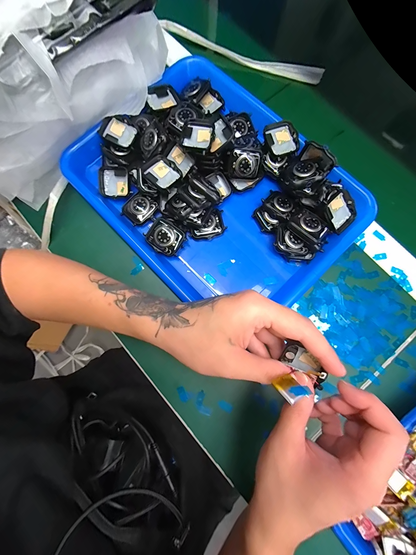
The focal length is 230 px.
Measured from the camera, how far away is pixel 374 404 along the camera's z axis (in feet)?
0.538

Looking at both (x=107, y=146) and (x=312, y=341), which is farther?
(x=107, y=146)

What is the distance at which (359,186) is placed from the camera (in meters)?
0.272

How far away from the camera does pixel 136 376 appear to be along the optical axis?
403 mm

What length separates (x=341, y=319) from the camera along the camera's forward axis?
0.275 m

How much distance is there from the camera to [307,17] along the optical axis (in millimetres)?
1298

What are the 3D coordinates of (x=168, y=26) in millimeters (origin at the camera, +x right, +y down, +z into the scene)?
(-59, -372, 340)

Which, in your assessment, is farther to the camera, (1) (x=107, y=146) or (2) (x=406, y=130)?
(2) (x=406, y=130)

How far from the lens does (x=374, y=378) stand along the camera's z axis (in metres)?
0.263

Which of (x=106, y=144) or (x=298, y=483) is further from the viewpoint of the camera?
(x=106, y=144)

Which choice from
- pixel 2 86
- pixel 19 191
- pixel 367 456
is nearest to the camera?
pixel 367 456

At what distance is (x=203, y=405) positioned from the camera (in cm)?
26.1

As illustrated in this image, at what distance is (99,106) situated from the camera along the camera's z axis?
0.281m

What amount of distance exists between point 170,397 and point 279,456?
0.133 m

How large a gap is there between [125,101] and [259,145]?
184mm

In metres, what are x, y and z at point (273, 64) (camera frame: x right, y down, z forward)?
(0.099, -0.319, 0.343)

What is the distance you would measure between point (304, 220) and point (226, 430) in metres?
0.256

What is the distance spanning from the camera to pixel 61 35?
211mm

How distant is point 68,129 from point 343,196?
13.17 inches

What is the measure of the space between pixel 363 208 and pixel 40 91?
36.4cm

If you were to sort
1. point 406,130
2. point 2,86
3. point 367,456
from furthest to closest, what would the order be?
point 406,130 > point 2,86 > point 367,456

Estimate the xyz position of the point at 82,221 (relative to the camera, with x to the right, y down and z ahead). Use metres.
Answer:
(-0.169, -0.076, 0.307)

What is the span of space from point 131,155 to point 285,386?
317 millimetres
